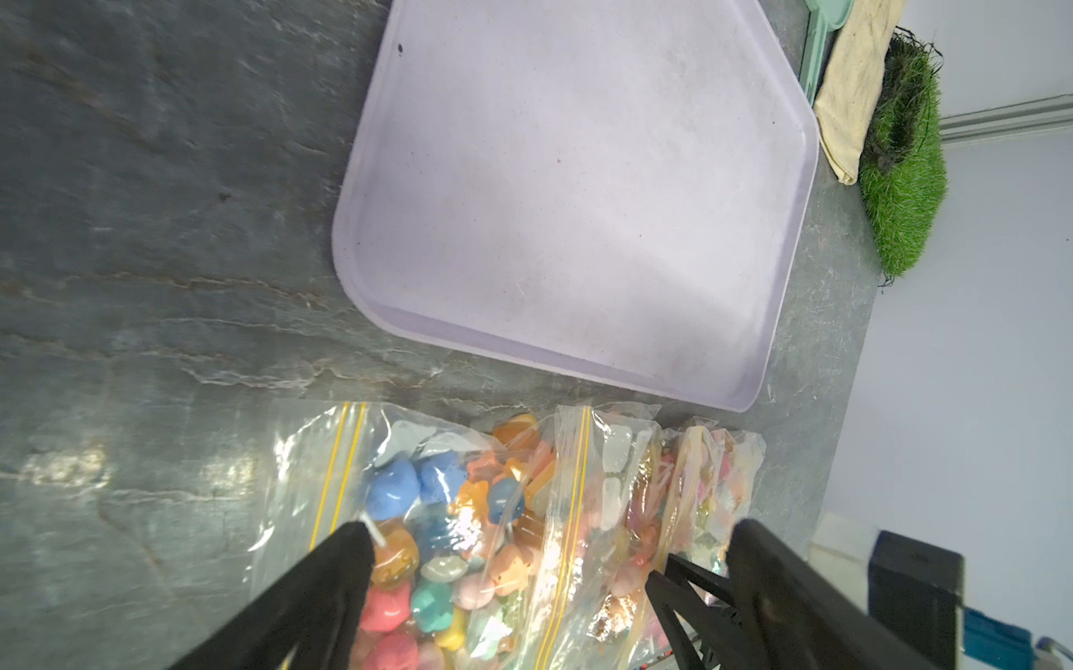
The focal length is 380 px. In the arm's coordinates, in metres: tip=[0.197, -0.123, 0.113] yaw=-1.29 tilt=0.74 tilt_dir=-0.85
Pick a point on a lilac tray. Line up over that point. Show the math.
Lilac tray: pixel (583, 166)
Going straight down, the gripper lands at: (420, 435)
Gap right in the image ≈ 0.102 m
Gap up in the image ≈ 0.112 m
Image right, in the arm's axes = (cos(yaw), sin(yaw)) = (cos(-1.29), sin(-1.29)) = (0.277, -0.961)
Image up, in the arm's axes = (-sin(yaw), cos(yaw)) = (0.961, 0.277)
Move = gap right * image right + gap up * image up = 0.102 * (0.277, -0.961) + 0.112 * (0.961, 0.277) = (0.136, -0.067) m
Goal = tip + move = (0.197, -0.123) + (0.136, -0.067) = (0.333, -0.190) m
Length of the move = sqrt(0.136^2 + (-0.067)^2) = 0.152 m
Lined up already (within 0.02 m)? 0.152 >= 0.02, so no
